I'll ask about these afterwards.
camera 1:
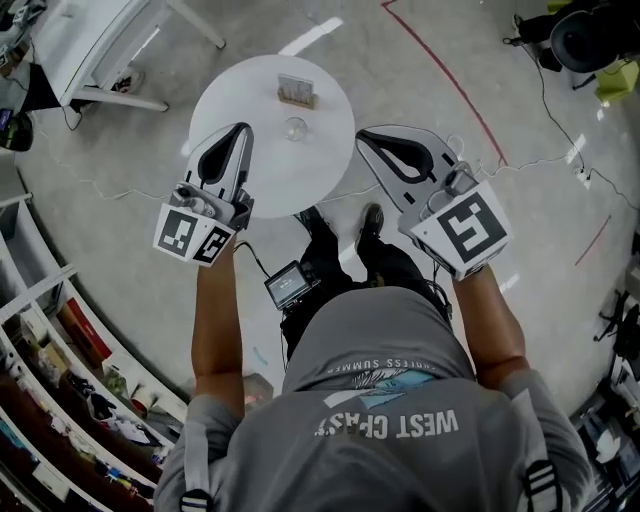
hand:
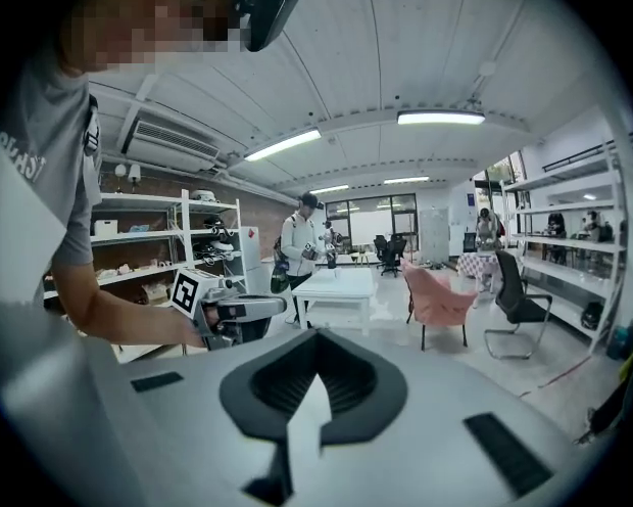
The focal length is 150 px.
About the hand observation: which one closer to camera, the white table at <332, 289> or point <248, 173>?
white table at <332, 289>
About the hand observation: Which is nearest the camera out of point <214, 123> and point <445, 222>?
point <214, 123>
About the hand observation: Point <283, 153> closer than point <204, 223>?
Nope
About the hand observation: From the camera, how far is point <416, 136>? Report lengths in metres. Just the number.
1.97
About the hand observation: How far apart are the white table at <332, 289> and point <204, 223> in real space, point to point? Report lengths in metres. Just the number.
2.21
